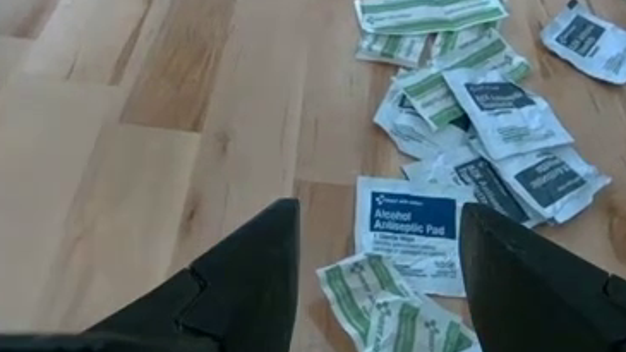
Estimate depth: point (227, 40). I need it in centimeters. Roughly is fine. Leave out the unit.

29

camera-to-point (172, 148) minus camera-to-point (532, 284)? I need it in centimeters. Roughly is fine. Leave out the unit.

17

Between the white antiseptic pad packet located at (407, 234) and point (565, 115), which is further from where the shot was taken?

point (565, 115)

